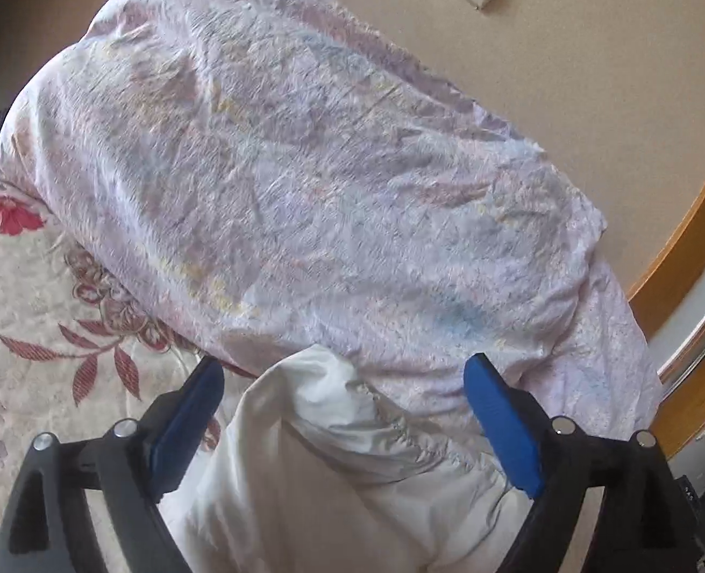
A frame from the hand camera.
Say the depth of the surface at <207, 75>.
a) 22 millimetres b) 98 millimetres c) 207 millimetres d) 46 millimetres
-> c) 207 millimetres
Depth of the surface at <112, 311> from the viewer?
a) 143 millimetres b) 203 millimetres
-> b) 203 millimetres
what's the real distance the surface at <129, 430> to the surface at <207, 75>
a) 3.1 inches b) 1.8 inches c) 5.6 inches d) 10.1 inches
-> d) 10.1 inches
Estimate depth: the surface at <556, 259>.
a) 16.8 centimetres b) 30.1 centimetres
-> b) 30.1 centimetres
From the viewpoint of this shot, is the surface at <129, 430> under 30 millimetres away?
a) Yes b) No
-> b) No
